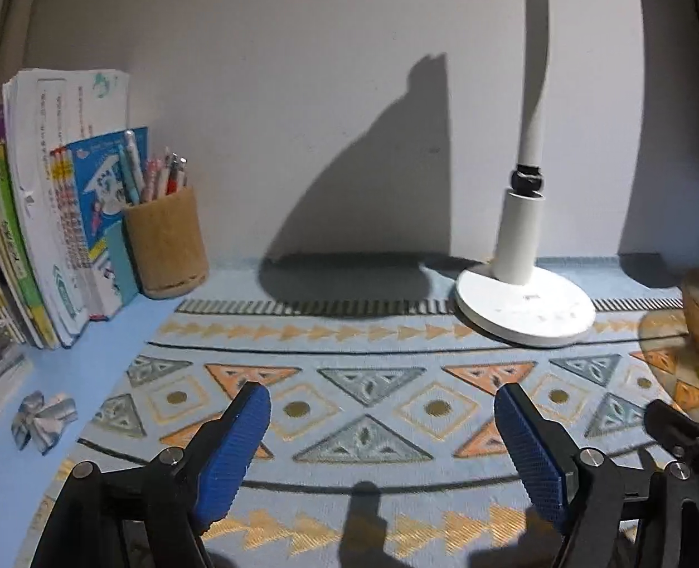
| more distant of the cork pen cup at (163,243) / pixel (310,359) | The cork pen cup at (163,243) |
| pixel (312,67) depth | 334 mm |
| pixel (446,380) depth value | 249 mm |
